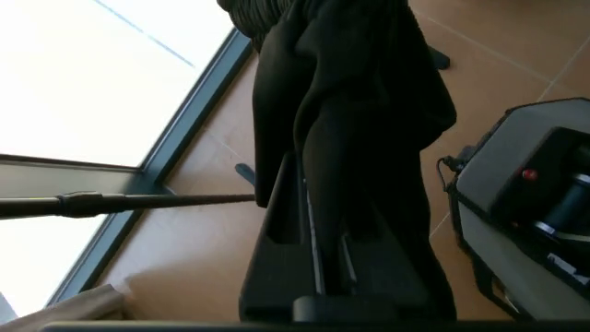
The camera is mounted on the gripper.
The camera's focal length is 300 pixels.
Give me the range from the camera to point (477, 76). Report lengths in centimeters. ~104 cm.
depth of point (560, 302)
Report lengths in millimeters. ~607 mm.
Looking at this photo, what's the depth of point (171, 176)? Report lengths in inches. ~50 in.
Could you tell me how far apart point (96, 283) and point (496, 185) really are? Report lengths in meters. ~1.64 m.
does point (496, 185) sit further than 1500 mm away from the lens Nope.
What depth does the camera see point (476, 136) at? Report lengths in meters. ~1.02 m.
